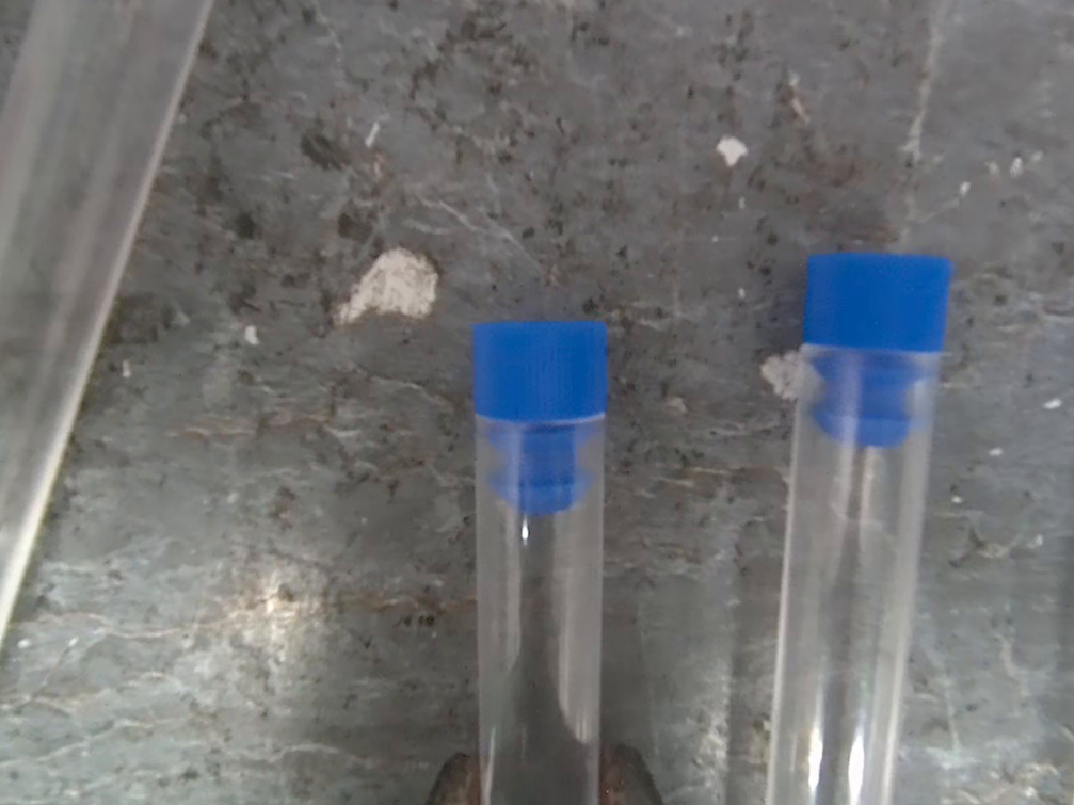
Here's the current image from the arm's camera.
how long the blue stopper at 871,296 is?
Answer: 1.6 cm
